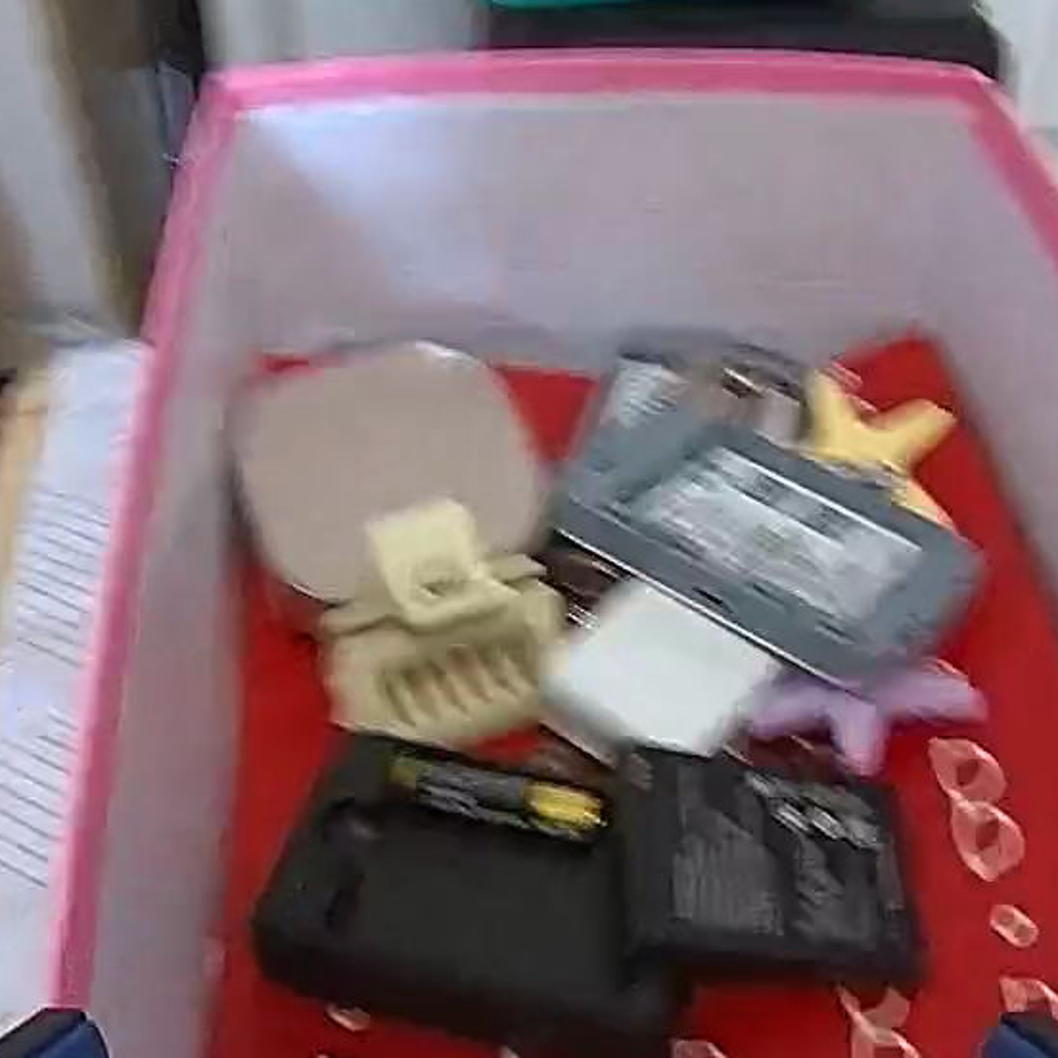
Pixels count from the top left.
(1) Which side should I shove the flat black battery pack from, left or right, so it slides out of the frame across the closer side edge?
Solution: Left
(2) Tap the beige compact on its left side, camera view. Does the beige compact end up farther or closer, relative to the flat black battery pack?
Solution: Closer
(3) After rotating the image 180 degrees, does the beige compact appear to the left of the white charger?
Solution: No
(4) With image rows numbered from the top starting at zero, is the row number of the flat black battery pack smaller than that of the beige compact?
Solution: No
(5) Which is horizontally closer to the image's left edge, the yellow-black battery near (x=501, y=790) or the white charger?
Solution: The yellow-black battery
